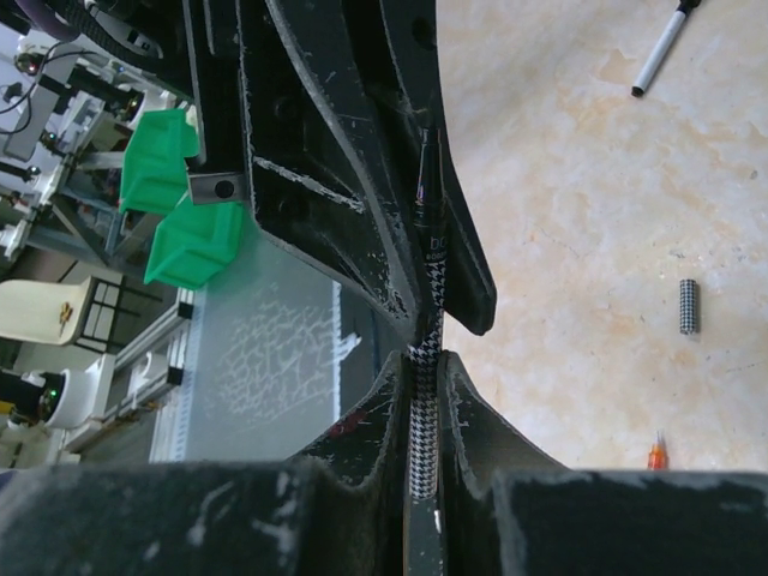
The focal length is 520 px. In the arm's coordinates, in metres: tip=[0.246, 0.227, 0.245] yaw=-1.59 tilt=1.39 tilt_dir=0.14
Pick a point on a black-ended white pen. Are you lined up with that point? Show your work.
Black-ended white pen: at (664, 48)
Going straight down, the gripper lands at: (682, 458)
Gap right in the picture ~ 0.053 m (measured parallel to the ground, though from here the point appears left of the landing spot)
Gap up in the picture ~ 0.306 m
Picture right, in the arm's axes = (cos(yaw), sin(yaw)) = (cos(-1.59), sin(-1.59)) = (-0.019, -1.000)
Picture up, in the arm's axes = (-sin(yaw), cos(yaw)) = (1.000, -0.019)
Move = gap right * picture right + gap up * picture up = 0.053 * (-0.019, -1.000) + 0.306 * (1.000, -0.019) = (0.305, -0.059) m
Goal = tip + move = (0.246, 0.227) + (0.305, -0.059) = (0.551, 0.168) m
Length of the move = sqrt(0.305**2 + (-0.059)**2) = 0.311 m
Lined up (within 0.02 m)? 0.311 >= 0.02, so no
